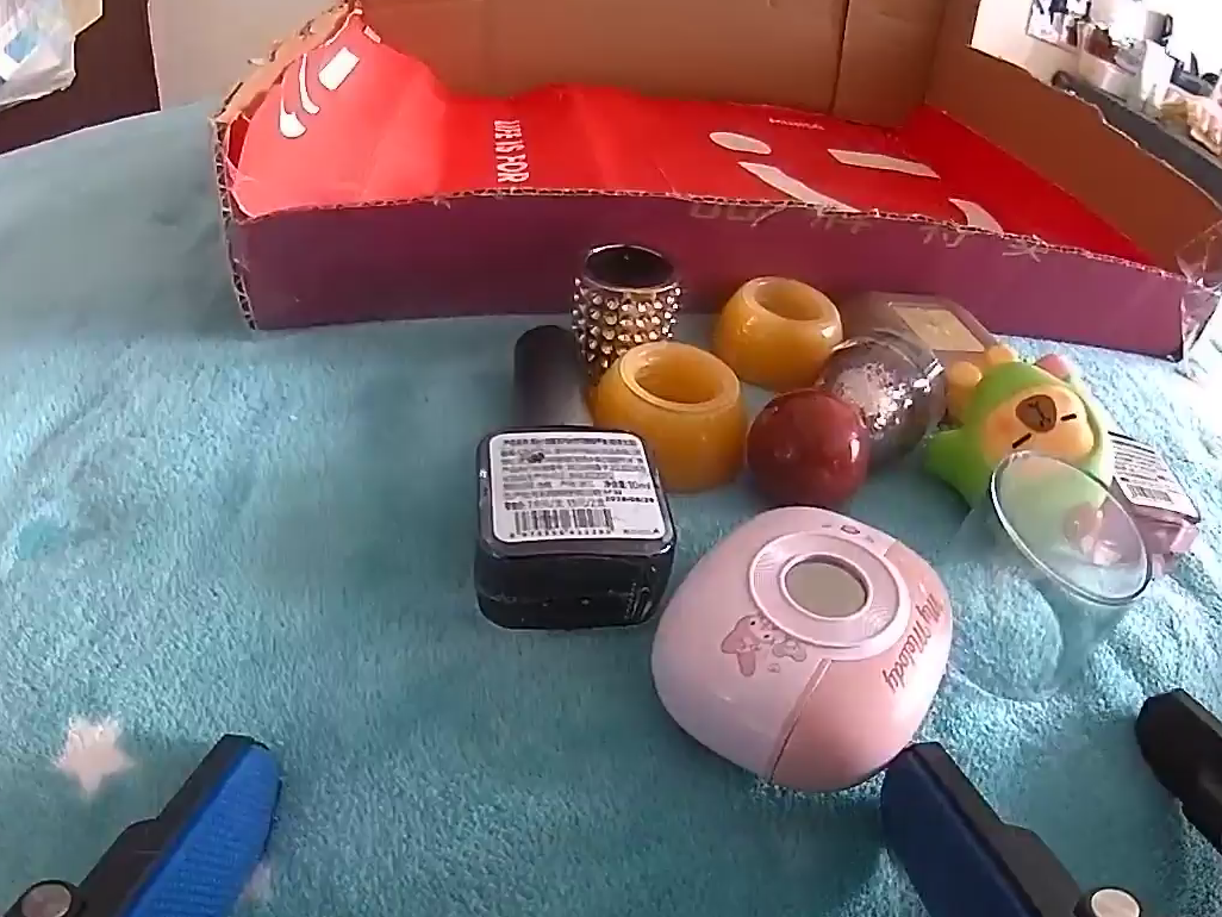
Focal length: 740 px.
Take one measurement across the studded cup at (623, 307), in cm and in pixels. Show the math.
True span ≈ 2.8 cm
Opposite edges: (572, 323), (680, 291)
Apparent span = sqrt((680 - 572)^2 + (323 - 291)^2) = 113 px
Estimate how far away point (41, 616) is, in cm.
12.2
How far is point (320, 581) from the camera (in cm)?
13.4
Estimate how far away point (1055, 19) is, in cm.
100.0
